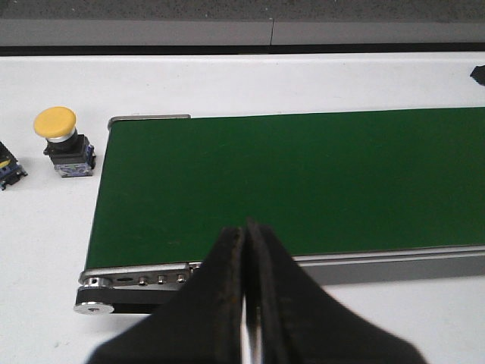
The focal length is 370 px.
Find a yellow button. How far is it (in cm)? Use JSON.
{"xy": [56, 121], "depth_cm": 35.6}
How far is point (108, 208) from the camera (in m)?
0.309
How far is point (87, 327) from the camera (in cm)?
31.9
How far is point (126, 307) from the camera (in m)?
0.283
